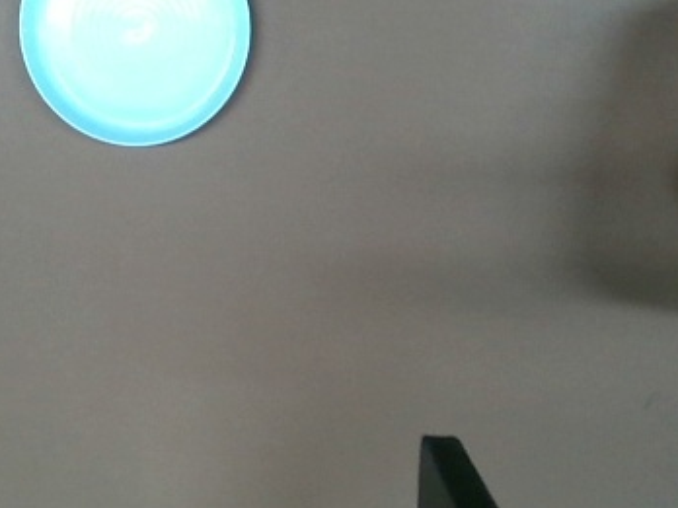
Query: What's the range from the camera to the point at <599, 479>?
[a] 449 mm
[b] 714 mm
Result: b
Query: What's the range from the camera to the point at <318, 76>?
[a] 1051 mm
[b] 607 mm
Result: b
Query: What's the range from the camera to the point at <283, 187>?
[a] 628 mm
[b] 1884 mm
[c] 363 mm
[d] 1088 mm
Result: a
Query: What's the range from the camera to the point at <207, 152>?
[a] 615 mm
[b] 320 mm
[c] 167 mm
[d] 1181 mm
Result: a
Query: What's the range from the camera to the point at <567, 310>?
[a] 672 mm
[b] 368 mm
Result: a
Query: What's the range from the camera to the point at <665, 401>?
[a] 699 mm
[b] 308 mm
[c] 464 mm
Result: a
